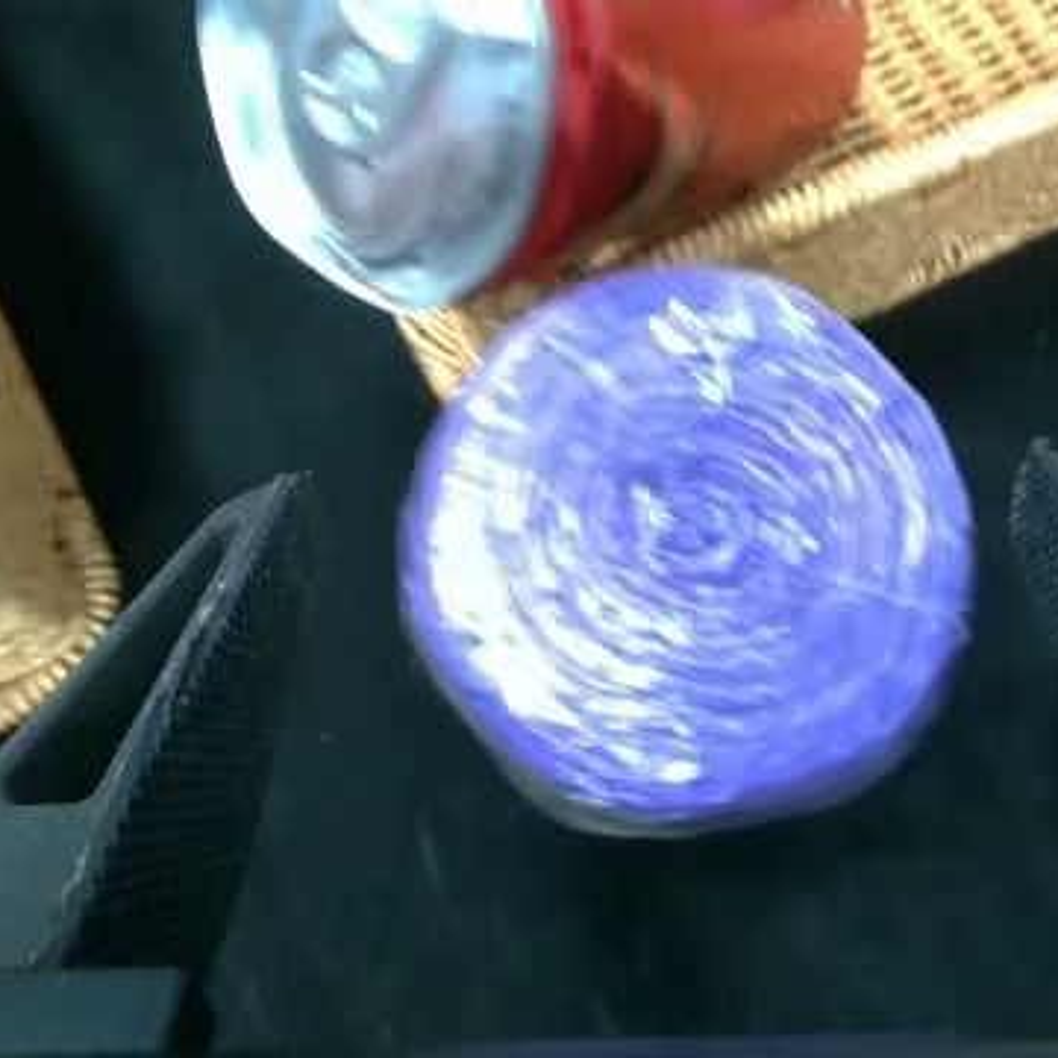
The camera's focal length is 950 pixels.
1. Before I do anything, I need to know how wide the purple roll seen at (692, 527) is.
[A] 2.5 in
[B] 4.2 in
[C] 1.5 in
A
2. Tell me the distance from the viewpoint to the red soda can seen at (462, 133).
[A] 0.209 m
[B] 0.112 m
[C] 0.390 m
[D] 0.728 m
B
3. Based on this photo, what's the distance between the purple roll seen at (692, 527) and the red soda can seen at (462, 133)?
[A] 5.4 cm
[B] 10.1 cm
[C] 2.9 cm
A
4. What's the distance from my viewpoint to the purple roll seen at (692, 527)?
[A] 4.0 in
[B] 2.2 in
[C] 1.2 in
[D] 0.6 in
A
